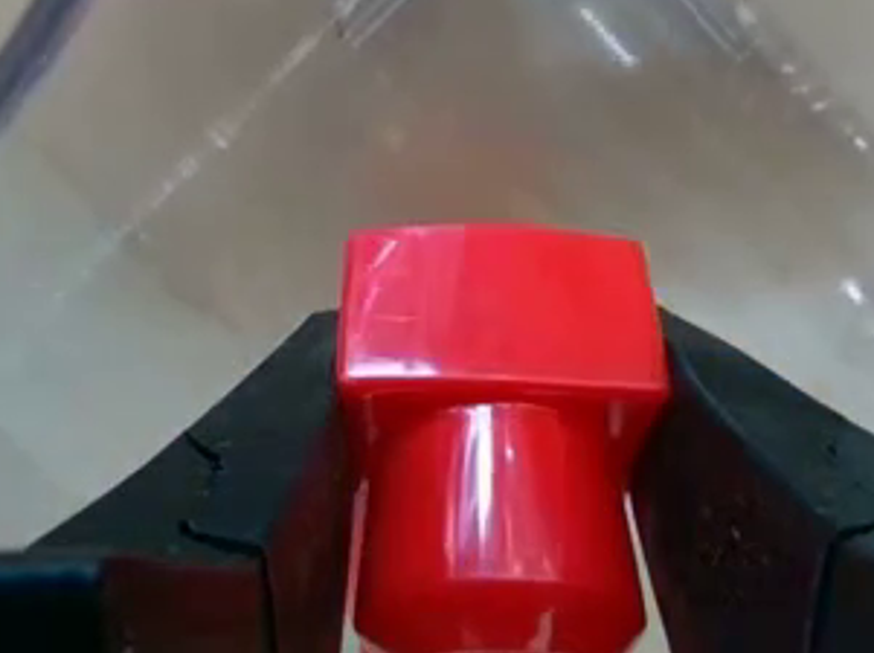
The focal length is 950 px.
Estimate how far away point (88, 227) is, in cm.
14.7
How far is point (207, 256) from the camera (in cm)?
14.7
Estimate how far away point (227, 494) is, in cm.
6.5
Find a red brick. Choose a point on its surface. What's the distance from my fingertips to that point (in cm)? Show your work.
Where the fingertips would meet: pixel (510, 364), depth ≈ 10.9 cm
Red brick: pixel (500, 407), depth ≈ 8.5 cm
Ahead = object depth - fingertip depth = 8.5 - 10.9 = -2.4 cm
Right of the fingertips ≈ -0.3 cm
Down from the fingertips ≈ 0.0 cm
Distance = sqrt(ahead^2 + right^2 + down^2) = sqrt((-2.4)^2 + (-0.3)^2 + 0.0^2) = 2.4 cm
